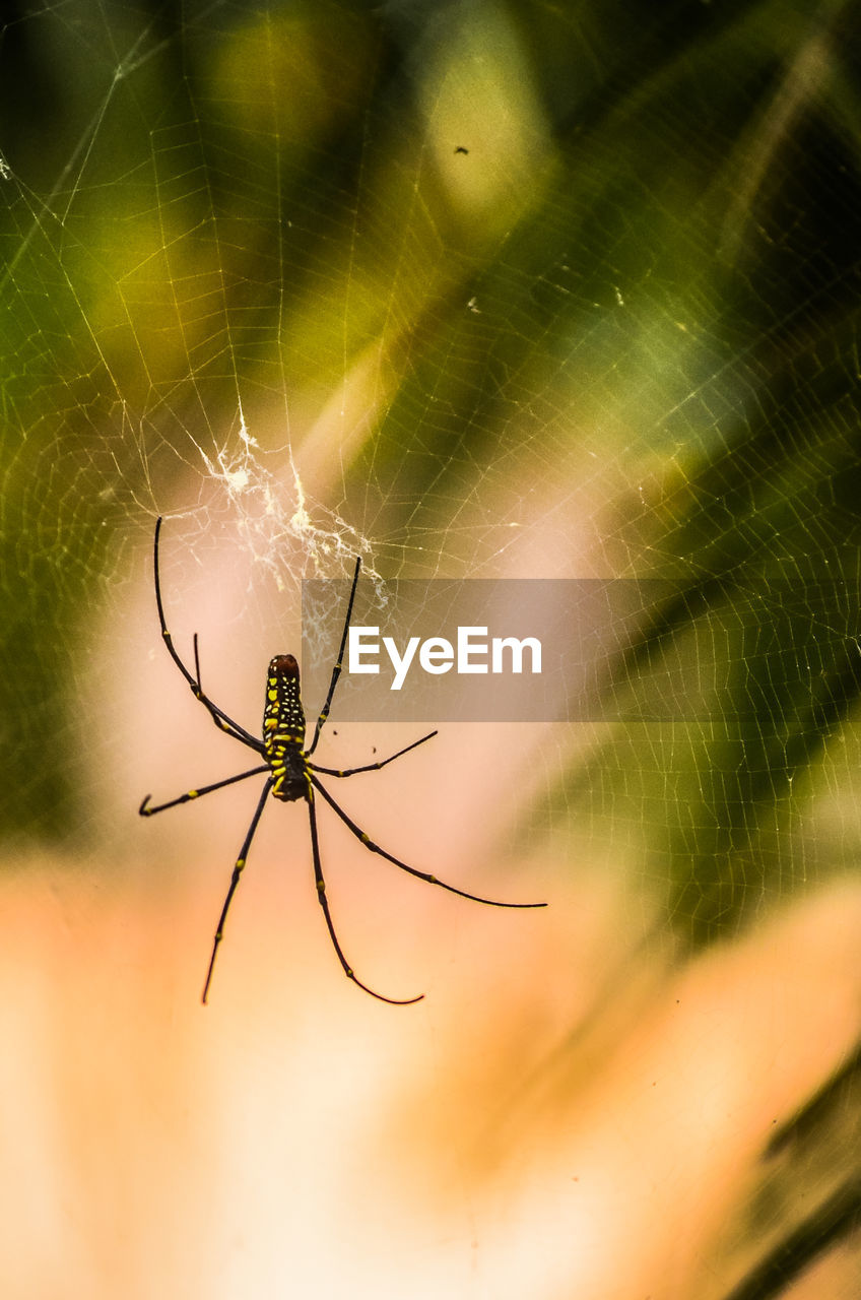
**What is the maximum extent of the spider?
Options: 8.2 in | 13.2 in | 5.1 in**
5.1 in

